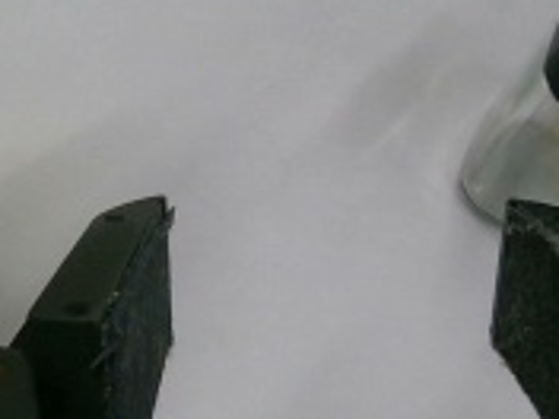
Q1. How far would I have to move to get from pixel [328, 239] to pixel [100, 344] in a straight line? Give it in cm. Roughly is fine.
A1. about 19cm

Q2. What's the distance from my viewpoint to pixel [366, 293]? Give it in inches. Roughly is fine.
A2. about 10in

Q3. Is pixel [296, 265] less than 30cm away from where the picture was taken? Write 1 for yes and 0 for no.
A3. 1

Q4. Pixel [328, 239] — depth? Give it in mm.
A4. about 259mm

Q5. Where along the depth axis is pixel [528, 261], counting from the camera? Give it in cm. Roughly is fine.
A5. about 10cm

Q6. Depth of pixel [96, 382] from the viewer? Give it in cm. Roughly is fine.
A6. about 7cm

